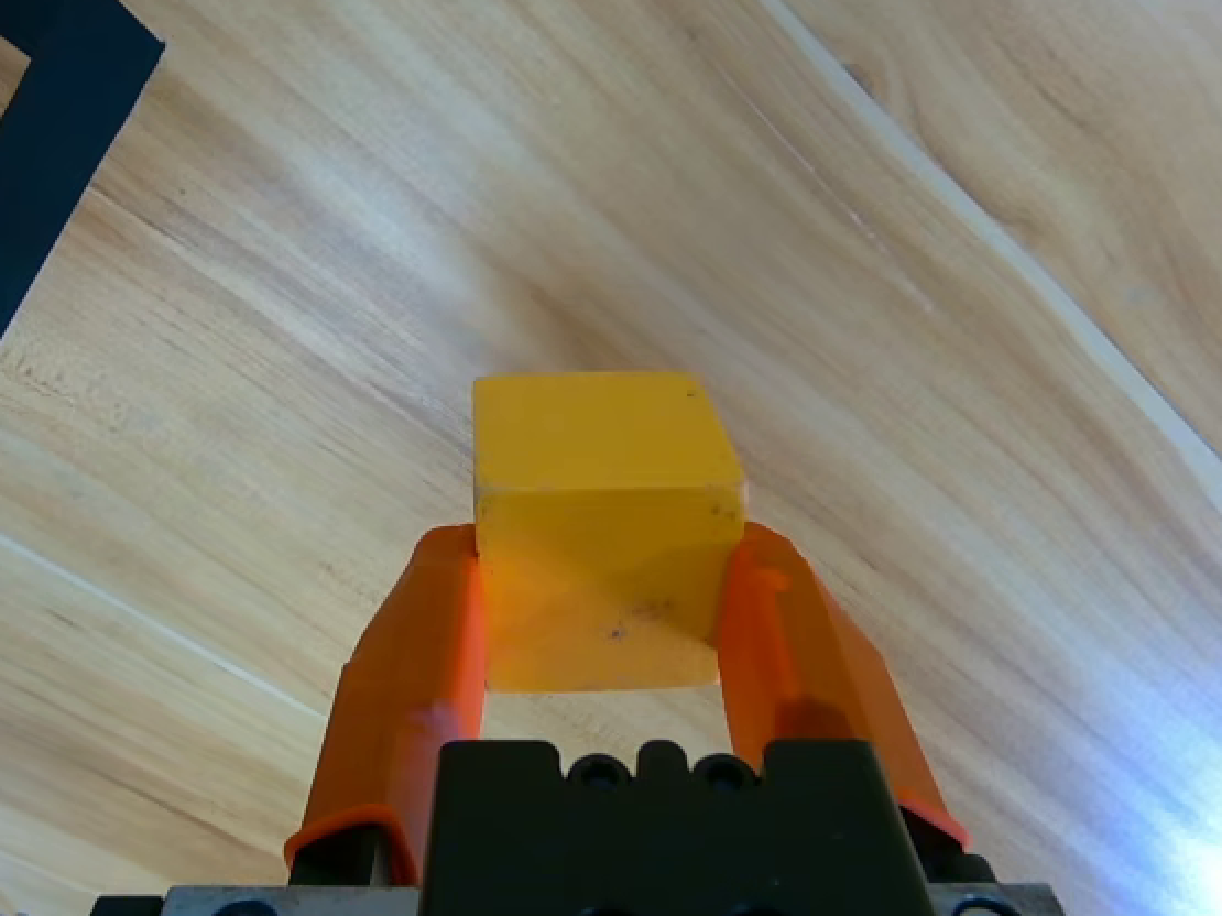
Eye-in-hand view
Prompt: Looking at the yellow cube, how wide is it?
Response: About 4.0 cm.

